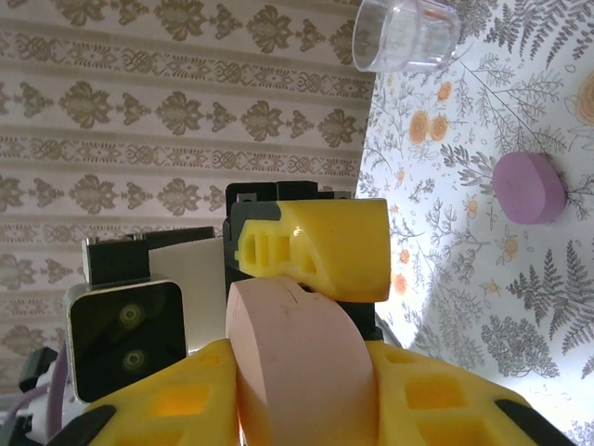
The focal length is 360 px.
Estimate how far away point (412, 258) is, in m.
0.454
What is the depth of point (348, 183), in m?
0.700
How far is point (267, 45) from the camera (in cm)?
57.8
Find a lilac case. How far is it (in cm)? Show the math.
Position in the image: (529, 189)
Endpoints: (510, 152), (545, 222)
Apparent size = √((545 - 510)² + (222 - 152)²) = 78 px
Real size ≈ 5.9 cm
Distance from the camera = focal length · real size / apparent size = 360 · 5.9 / 78 = 27.2 cm
